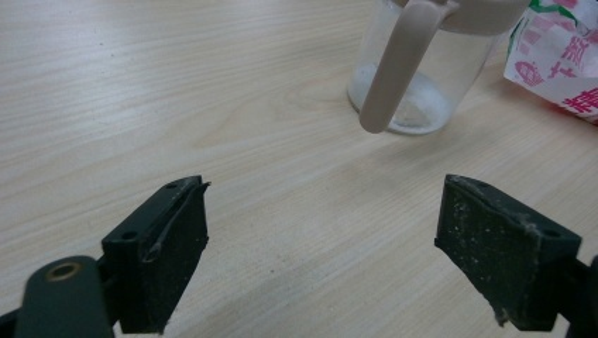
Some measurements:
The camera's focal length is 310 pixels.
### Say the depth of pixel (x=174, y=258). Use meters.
0.075 meters

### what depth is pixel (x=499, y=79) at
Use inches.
11.3 inches

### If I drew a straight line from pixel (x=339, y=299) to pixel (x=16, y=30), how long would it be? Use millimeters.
306 millimeters

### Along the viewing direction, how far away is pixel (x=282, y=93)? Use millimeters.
229 millimeters

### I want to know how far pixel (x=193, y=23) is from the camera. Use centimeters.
28.1 centimeters

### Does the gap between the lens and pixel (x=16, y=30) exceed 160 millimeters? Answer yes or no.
yes

